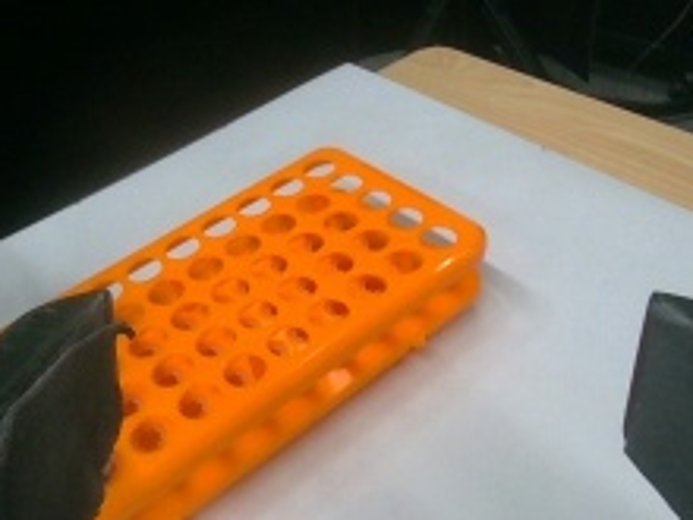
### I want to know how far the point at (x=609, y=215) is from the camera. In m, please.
About 0.396 m.

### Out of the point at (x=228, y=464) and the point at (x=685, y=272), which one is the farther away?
The point at (x=685, y=272).

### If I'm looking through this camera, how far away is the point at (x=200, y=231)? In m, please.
About 0.349 m.

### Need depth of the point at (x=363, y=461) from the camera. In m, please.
About 0.294 m.

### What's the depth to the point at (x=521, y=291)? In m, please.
About 0.360 m.

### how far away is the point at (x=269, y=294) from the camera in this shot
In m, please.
About 0.310 m.

